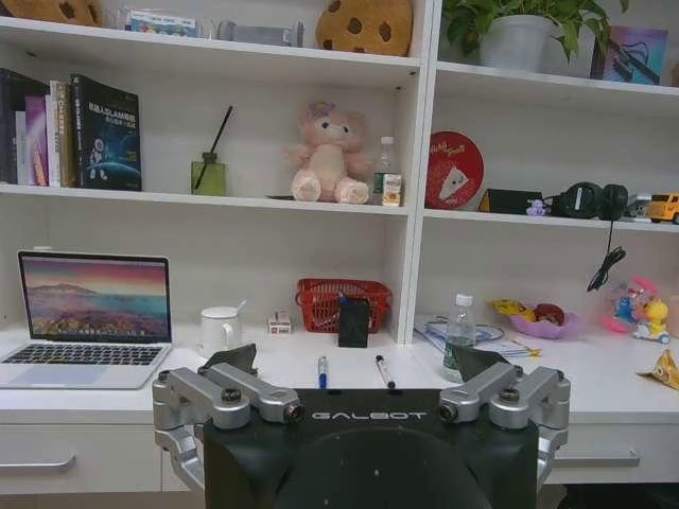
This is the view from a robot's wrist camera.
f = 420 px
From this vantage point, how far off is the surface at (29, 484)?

66.7 cm

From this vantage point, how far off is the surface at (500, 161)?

124.4 cm

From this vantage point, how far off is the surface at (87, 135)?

96.4 cm

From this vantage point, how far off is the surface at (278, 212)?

116.7 cm

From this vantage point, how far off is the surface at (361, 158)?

111.1 cm

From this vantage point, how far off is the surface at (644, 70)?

110.9 cm

